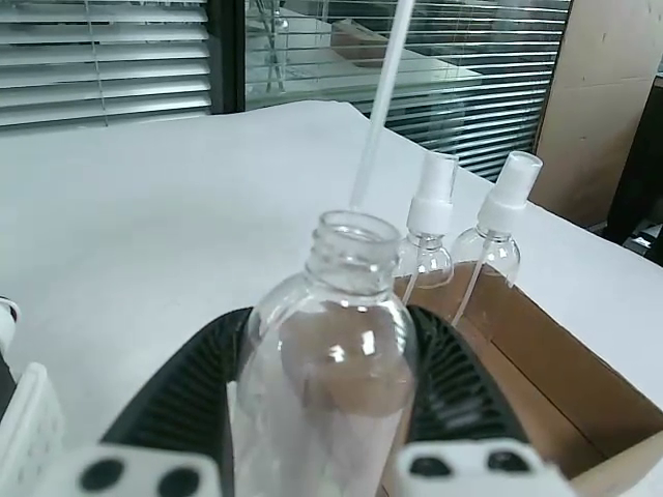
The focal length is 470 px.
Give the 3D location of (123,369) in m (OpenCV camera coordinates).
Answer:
(-0.131, 0.083, 0.307)

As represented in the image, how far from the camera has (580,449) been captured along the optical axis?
0.909 feet

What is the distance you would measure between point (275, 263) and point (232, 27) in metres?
0.396

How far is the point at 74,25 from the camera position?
1.824 ft

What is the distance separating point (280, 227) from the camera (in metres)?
0.461

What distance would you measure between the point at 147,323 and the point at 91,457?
0.945 ft

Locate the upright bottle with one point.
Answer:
(322, 342)

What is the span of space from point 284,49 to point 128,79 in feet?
0.804

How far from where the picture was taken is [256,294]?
0.377 meters

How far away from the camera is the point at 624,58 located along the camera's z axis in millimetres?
1015

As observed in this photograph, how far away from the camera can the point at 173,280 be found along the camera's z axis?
38.5 cm

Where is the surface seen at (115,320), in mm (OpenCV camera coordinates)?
(-153, 58, 344)

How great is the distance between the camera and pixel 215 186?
0.523 m

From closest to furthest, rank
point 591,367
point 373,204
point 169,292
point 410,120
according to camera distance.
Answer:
point 591,367
point 169,292
point 373,204
point 410,120

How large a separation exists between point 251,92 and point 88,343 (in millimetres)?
522

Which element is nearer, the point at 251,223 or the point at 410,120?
the point at 251,223

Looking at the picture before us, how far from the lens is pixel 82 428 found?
26.8cm
